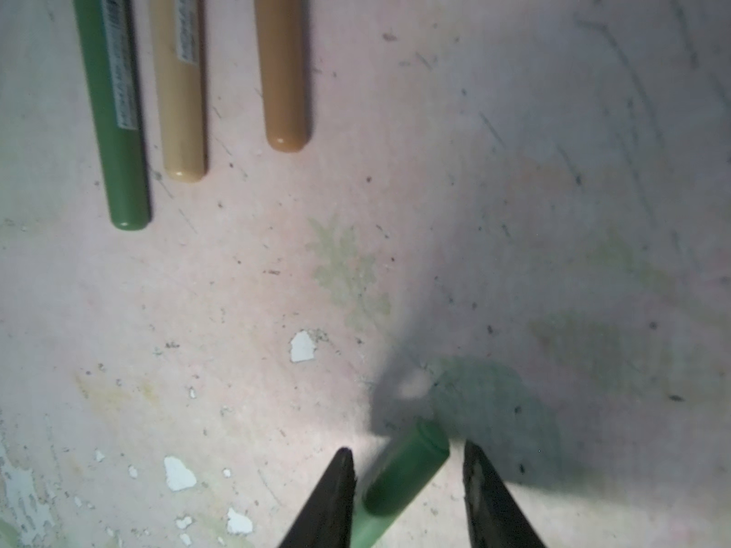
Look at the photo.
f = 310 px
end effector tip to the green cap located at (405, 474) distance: 0.7 cm
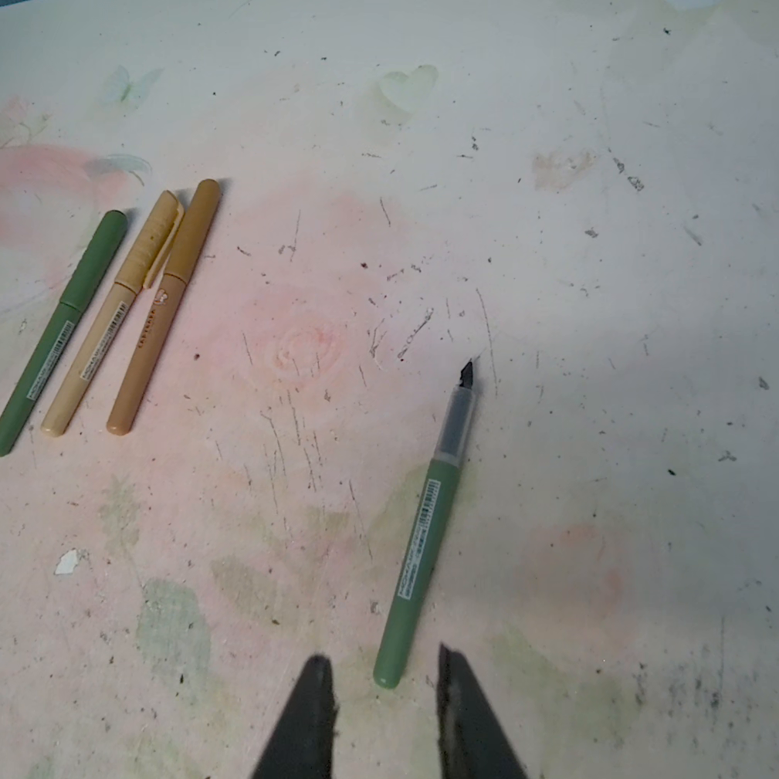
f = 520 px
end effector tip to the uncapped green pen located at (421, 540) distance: 10.9 cm
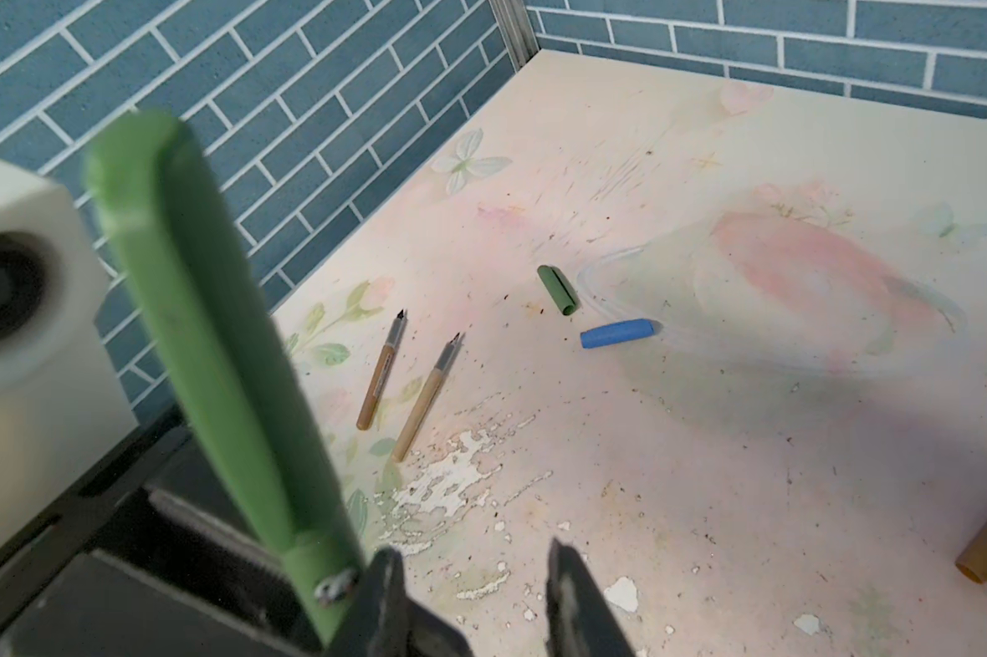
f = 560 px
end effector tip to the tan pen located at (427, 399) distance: 42.1 cm
